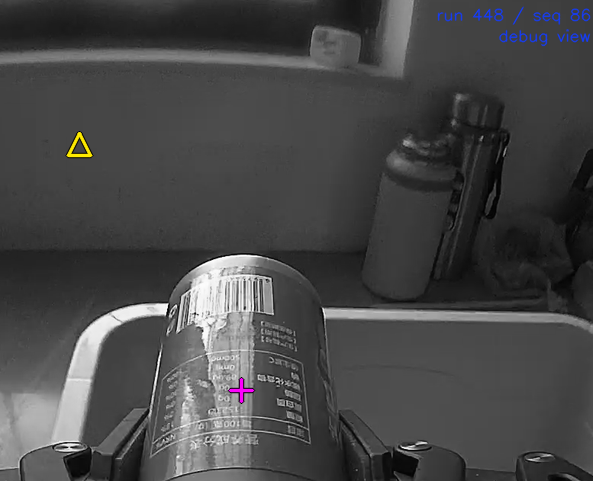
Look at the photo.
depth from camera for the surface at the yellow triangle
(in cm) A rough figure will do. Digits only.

60

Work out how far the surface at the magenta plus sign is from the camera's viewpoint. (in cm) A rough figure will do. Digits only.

11

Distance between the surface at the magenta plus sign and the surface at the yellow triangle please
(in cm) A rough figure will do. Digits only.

56

